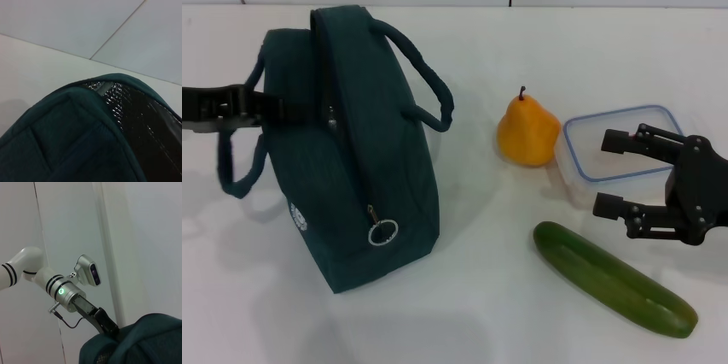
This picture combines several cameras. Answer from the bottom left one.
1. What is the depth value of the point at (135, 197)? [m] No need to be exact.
Maybe 1.0 metres.
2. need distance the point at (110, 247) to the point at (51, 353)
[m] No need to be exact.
Estimated: 0.8 metres.
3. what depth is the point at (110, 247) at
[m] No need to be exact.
Roughly 1.4 metres from the viewpoint.
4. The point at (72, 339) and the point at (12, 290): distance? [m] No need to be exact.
Best guess: 0.5 metres.
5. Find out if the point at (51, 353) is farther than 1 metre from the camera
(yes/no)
yes
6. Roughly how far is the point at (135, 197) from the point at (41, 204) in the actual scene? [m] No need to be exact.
Around 0.8 metres, point to point.
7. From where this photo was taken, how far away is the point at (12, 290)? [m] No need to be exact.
It's roughly 1.6 metres from the lens.
